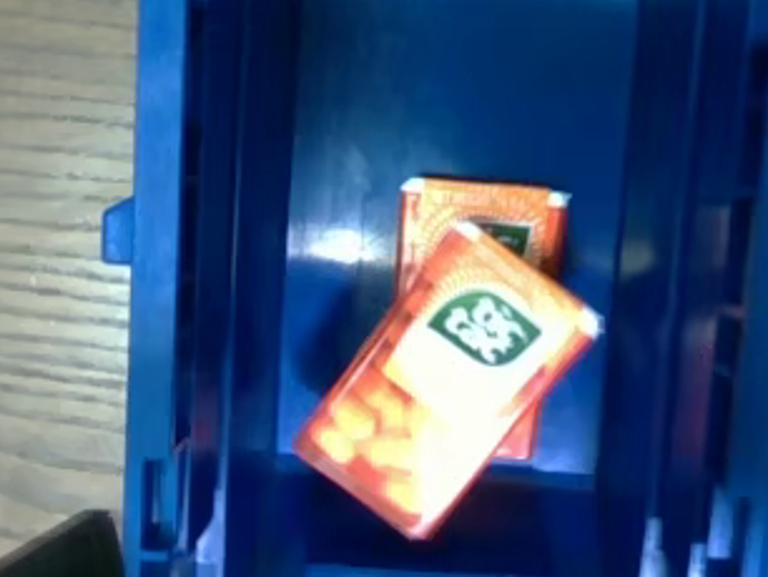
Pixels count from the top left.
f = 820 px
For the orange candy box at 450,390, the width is 3.2 centimetres.
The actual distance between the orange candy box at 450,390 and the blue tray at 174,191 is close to 6.8 centimetres.
